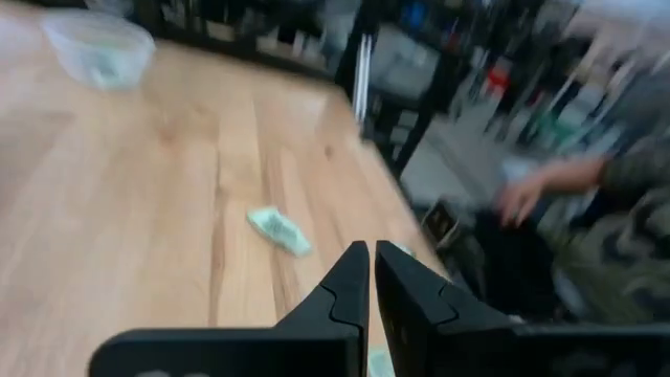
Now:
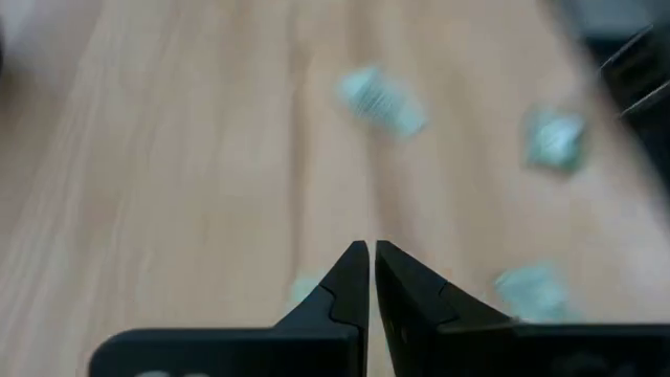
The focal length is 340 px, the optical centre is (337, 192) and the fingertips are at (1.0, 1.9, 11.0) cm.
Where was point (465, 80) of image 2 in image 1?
[339, 221]
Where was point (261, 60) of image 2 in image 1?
[191, 192]
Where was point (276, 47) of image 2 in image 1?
[204, 185]
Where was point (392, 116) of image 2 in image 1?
[290, 239]
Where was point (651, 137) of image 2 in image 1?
[453, 263]
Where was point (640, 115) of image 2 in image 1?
[442, 251]
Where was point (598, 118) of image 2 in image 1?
[422, 253]
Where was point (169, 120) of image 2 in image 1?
[106, 230]
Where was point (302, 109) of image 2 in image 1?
[222, 229]
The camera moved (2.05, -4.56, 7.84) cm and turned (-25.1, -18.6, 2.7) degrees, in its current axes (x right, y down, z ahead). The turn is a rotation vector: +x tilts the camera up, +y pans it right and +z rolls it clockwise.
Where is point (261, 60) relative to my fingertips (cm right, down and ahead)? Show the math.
Same point in image 1: (191, 192)
Lens distortion: small
Corrected for the turn = (191, 192) rotated by (25.1, 18.6, -2.7) degrees = (300, 43)
Parallax in x = 300 - 261 = 39 px
Pixels from centre = 300 - 337 = -37 px
Depth = (focal length * move right - pixels from centre * move ahead) / parallax = (340 * 2.05 - (-37) * 7.84) / 39 = (697 - (-290.08)) / 39 = 987.08 / 39 = 25.3 cm
Right of the camera = (x - centre x) * depth / focal length = (261 - 337) * 25.3 / 340 = -5.7 cm
Down from the camera = (y - centre y) * depth / focal length = (60 - 192) * 25.3 / 340 = -9.8 cm
Offset = (right, down, depth) - fingertips = (-5.7, -9.8, 25.3) - (1.0, 1.9, 11.0) = (-6.7, -11.7, 14.3) cm
Between the fingers? no
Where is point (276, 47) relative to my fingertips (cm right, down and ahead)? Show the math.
Same point in image 1: (204, 185)
Lens distortion: small
Corrected for the turn = (204, 185) rotated by (25.1, 18.6, -2.7) degrees = (311, 34)
Parallax in x = 311 - 276 = 35 px
Pixels from centre = 311 - 337 = -26 px
Depth = (focal length * move right - pixels from centre * move ahead) / parallax = (340 * 2.05 - (-26) * 7.84) / 35 = (697 - (-203.84)) / 35 = 900.84 / 35 = 25.7 cm
Right of the camera = (x - centre x) * depth / focal length = (276 - 337) * 25.7 / 340 = -4.6 cm
Down from the camera = (y - centre y) * depth / focal length = (47 - 192) * 25.7 / 340 = -11.0 cm
Offset = (right, down, depth) - fingertips = (-4.6, -11.0, 25.7) - (1.0, 1.9, 11.0) = (-5.6, -12.9, 14.7) cm
Between the fingers? no
